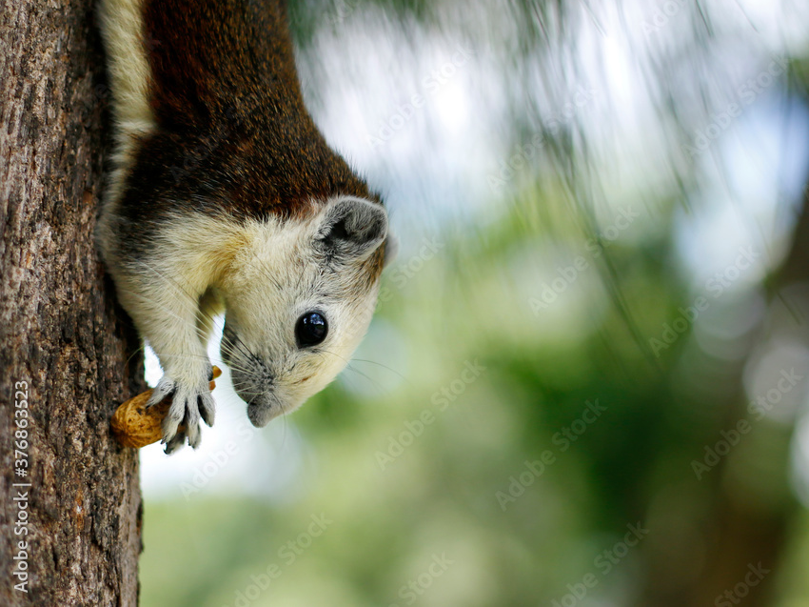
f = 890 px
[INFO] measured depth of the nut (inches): 8.3
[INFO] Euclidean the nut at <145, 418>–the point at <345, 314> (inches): 2.7
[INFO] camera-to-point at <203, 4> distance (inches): 9.7
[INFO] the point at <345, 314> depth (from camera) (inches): 10.3
